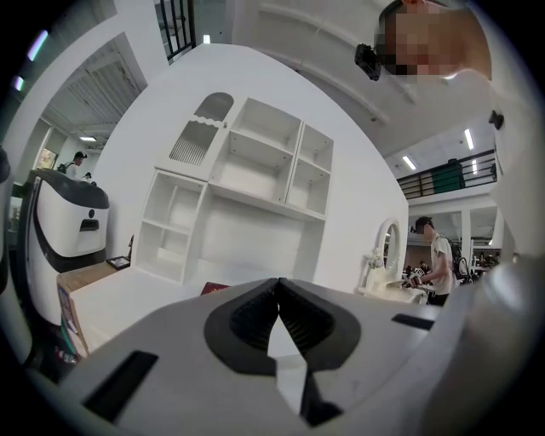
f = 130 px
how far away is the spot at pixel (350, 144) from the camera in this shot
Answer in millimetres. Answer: 1227 mm
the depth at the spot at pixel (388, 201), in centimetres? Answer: 138.7 cm
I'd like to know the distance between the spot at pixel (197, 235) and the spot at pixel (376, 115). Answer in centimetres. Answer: 626.0 cm
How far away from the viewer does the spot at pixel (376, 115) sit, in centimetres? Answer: 326.3 cm
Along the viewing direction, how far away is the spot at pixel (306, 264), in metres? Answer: 0.819 m
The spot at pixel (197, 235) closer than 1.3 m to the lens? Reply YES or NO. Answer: YES
